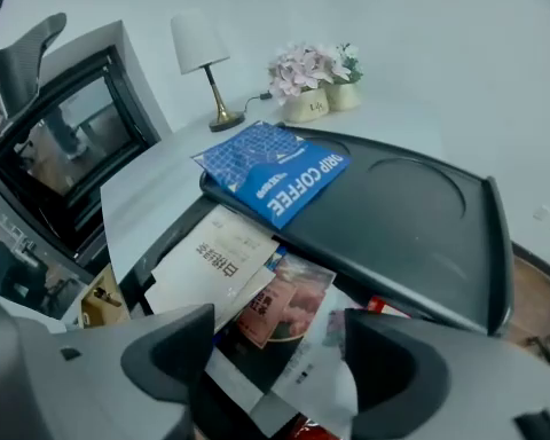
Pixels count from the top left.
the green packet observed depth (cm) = not in frame
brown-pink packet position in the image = (282, 299)
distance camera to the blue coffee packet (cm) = 12.9
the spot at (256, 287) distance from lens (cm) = 12.2
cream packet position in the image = (221, 261)
